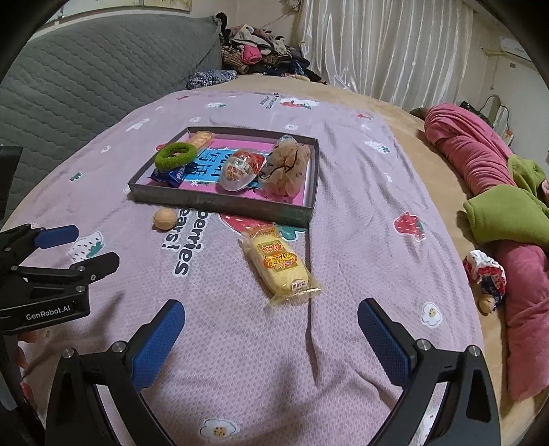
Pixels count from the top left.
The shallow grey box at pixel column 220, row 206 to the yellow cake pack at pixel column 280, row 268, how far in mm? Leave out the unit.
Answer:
138
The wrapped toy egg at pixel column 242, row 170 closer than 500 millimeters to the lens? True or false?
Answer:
True
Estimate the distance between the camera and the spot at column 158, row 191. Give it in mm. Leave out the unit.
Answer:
282
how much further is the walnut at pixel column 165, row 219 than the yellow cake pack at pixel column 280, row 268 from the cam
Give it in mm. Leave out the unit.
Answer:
49
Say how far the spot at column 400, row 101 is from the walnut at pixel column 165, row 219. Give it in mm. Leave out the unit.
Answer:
2860
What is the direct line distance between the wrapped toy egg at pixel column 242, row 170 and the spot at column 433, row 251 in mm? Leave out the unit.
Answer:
320
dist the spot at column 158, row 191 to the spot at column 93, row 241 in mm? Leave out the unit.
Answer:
130
